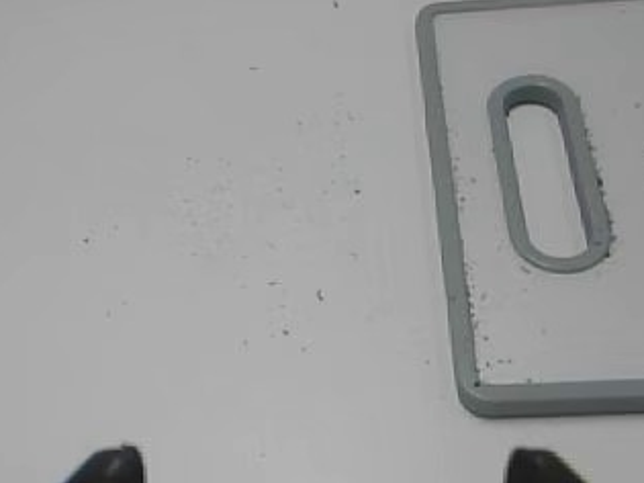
Q: So how far away from us is the spot at 397,420 in this picture, in cm? Round it.
A: 37
Q: How far does the spot at 598,1 lie from the point of view of this shot, in cm? Round it.
A: 50
Q: What's the depth to the spot at 9,230, in cm? Round it.
A: 44
Q: What depth does the camera see the spot at 189,334 at, in cm? Round it.
A: 40
Q: How far apart are the spot at 189,334 and the spot at 567,265 in real space, point to point, in cm? Round it.
A: 15
Q: How far off is the spot at 616,344 from whoever took this picture, in cm? Round it.
A: 37
